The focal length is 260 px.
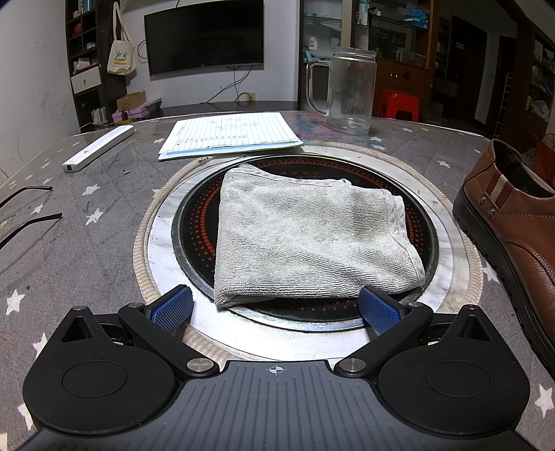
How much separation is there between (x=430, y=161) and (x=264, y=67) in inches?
84.83

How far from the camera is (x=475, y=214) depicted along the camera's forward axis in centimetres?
18.9

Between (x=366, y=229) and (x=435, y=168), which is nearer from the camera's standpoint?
(x=366, y=229)

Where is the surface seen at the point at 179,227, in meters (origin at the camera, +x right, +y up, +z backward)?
(-0.084, 0.000, -0.216)

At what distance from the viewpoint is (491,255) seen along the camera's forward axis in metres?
0.17

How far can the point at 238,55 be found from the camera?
1.90 meters

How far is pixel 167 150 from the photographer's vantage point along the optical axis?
0.34 m

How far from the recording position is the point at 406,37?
1851 mm

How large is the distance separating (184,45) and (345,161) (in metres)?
2.29

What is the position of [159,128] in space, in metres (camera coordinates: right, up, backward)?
(-0.230, 0.197, -0.448)

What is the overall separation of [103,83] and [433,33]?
3172mm

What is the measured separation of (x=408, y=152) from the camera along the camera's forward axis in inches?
14.15

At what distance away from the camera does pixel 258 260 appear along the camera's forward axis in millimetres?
172

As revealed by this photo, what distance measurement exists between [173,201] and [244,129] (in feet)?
0.69

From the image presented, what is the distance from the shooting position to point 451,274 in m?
0.17

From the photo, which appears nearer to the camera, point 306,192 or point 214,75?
point 306,192

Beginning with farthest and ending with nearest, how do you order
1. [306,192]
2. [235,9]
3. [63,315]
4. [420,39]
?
[420,39] > [235,9] > [306,192] > [63,315]

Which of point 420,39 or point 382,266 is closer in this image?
point 382,266

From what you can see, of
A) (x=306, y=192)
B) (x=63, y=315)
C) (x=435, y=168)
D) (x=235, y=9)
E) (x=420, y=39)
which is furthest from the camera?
(x=420, y=39)

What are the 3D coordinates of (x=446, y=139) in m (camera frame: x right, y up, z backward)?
(0.365, 0.189, -0.445)

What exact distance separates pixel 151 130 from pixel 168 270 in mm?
378

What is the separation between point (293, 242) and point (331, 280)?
41mm

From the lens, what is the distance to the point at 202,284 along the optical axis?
0.17 metres
